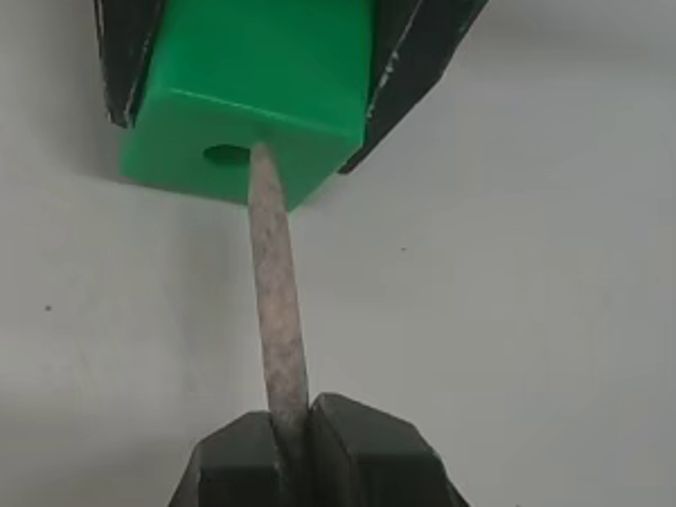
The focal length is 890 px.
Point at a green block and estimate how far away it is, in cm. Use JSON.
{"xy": [264, 41], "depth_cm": 10.8}
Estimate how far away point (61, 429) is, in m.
0.117
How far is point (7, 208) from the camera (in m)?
0.123
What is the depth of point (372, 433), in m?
0.084
